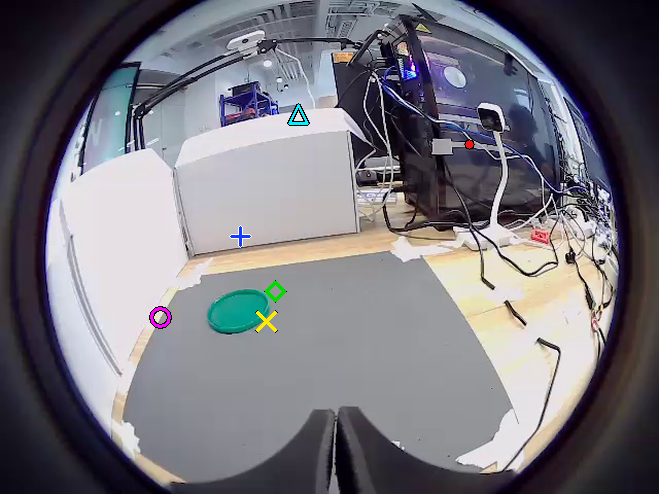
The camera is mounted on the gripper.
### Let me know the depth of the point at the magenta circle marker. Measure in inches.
13.5 inches

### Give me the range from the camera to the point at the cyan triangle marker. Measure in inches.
19.1 inches

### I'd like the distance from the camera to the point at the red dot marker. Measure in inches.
17.2 inches

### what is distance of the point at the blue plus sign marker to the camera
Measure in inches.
21.1 inches

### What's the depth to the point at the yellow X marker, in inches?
12.8 inches

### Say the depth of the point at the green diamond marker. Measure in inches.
15.2 inches

